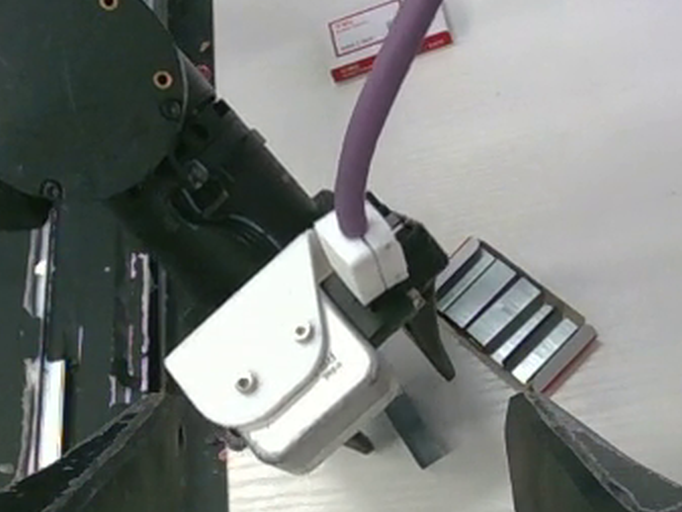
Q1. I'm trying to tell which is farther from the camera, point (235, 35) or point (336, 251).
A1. point (235, 35)

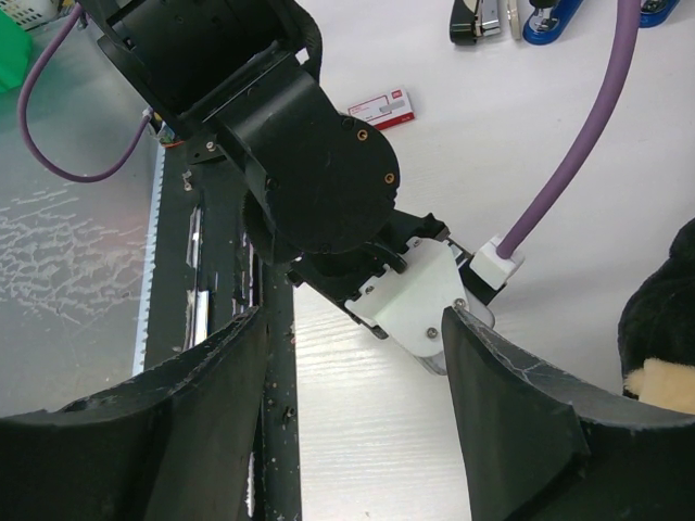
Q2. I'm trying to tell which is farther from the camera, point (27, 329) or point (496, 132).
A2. point (27, 329)

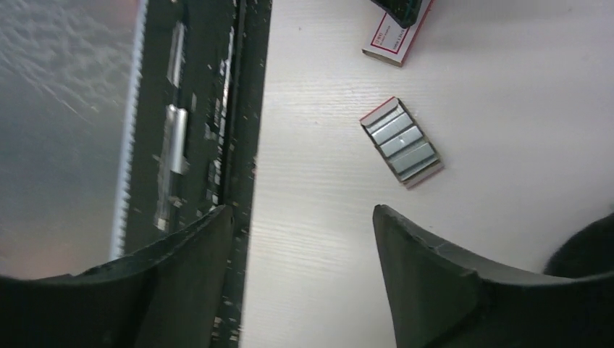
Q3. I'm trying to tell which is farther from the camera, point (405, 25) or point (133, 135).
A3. point (133, 135)

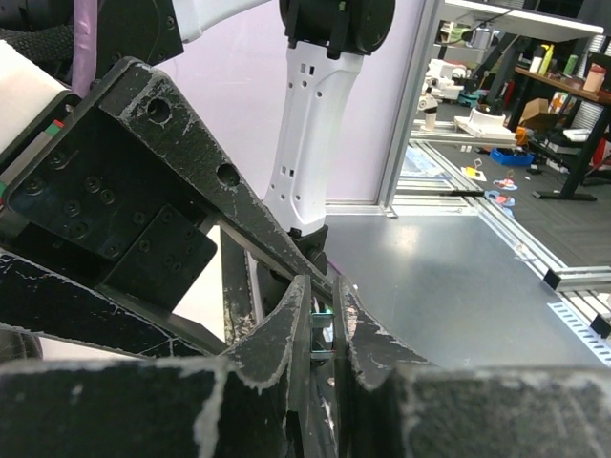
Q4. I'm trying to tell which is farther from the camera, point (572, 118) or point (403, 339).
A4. point (572, 118)

